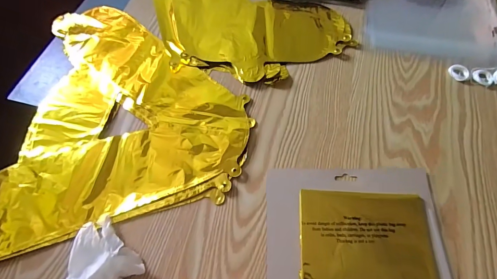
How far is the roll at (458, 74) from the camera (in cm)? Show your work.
Edge pixels: (448, 72), (469, 72)
Physical size: about 3.1 cm
Size in pixels = 469 - 448 = 21 px
Focal length: about 300 px
Depth = focal length * physical size / size in pixels = 300 * 3.1 / 21 = 44.3 cm
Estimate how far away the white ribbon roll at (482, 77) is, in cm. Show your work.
Edge pixels: (471, 77), (493, 77)
Physical size: about 3.1 cm
Size in pixels = 493 - 471 = 22 px
Depth = focal length * physical size / size in pixels = 300 * 3.1 / 22 = 42.3 cm
